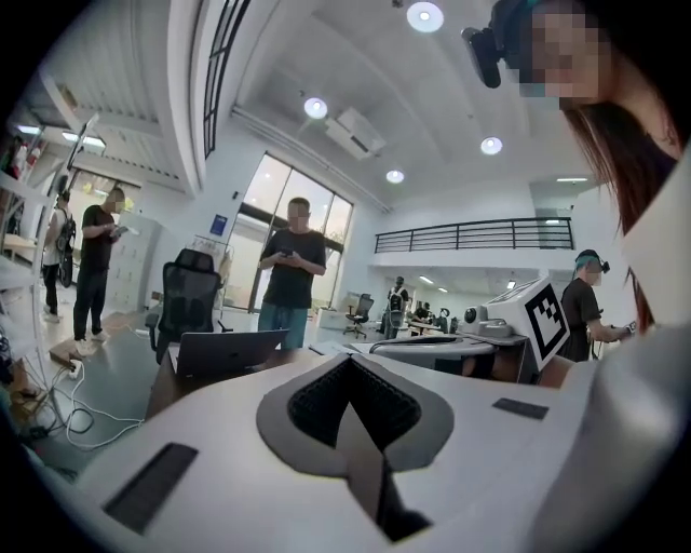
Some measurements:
Prompt: Let me know how far beyond the person near column 289, row 271 the spot at column 281, row 160 sits along the viewing direction. Use a full sentence.
Response: Relative to the person near column 289, row 271, the spot at column 281, row 160 is further back by 9.4 feet.

Prompt: Not the pixel distance, the real one: how far is the spot at column 281, row 160 from the person near column 289, row 271? Use a full sentence.
Response: A string stretched from the spot at column 281, row 160 to the person near column 289, row 271 would measure 15.3 feet.

Prompt: Please report the distance between the lens and the spot at column 364, row 126. Use a full sentence.
Response: The depth of the spot at column 364, row 126 is 11.1 feet.

Prompt: What's the distance from my viewpoint to the spot at column 347, row 125? Use a full sentence.
Response: Looking through the camera, the spot at column 347, row 125 is about 11.0 feet away.

Prompt: the depth at the spot at column 401, row 200? Use a full sentence.
Response: In this image, the depth of the spot at column 401, row 200 is roughly 19.8 feet.

Prompt: Can you tell how far the spot at column 287, row 268 is from the camera? Use a full sentence.
Response: The spot at column 287, row 268 appears at a camera distance of 3.9 feet.

Prompt: Estimate how far from the lens the spot at column 274, row 212 is. Use a full sentence.
Response: The distance between the lens and the spot at column 274, row 212 is 13.6 feet.

